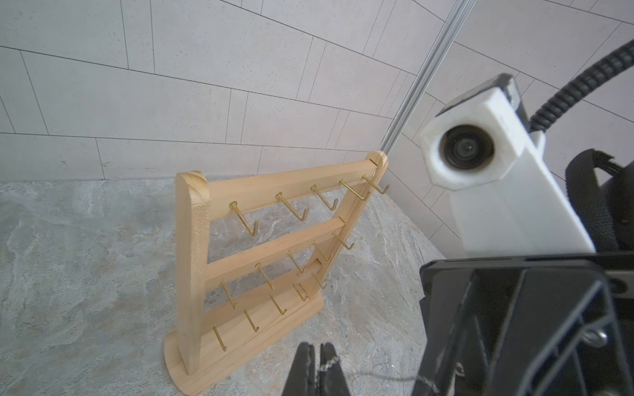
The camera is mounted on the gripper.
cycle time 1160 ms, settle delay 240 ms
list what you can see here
A wooden rack with metal hooks, a marbled grey surface, pale panelled walls, a white camera-like module, a black cable and black gripper parts.
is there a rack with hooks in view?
yes, there is
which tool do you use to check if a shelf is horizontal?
a spirit level
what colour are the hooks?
gold / brass
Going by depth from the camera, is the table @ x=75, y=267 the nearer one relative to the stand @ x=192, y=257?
no
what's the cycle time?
1160 ms
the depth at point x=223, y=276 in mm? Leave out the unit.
221
